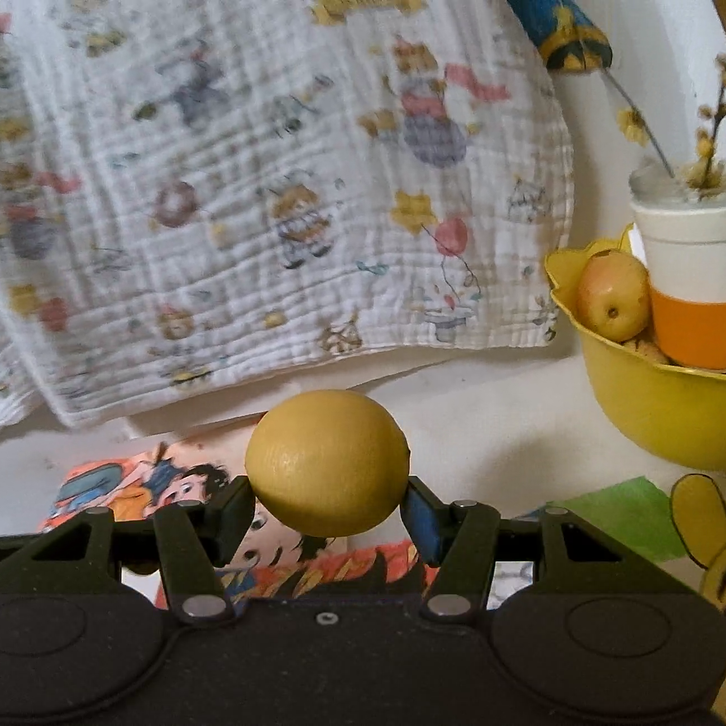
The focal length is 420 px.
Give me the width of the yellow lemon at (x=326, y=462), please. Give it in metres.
approx. 0.05m

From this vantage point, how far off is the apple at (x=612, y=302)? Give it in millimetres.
approx. 204mm

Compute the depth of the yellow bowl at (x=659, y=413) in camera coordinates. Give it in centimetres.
approx. 17cm

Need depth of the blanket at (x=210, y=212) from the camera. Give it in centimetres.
approx. 26cm

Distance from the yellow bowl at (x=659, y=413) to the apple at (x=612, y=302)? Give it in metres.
approx. 0.07m

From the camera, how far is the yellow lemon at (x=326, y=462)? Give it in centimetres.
approx. 12cm

